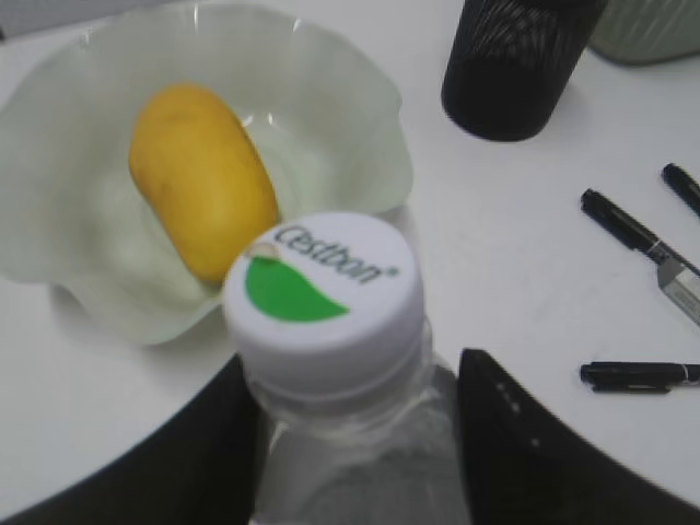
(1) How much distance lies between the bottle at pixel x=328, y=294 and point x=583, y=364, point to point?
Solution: 233 millimetres
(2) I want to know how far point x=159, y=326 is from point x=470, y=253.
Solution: 173 millimetres
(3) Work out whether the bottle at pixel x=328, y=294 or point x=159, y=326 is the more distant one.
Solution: point x=159, y=326
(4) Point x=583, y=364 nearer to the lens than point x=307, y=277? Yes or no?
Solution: no
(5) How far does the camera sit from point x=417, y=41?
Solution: 411 millimetres
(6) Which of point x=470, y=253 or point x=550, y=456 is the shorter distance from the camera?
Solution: point x=550, y=456
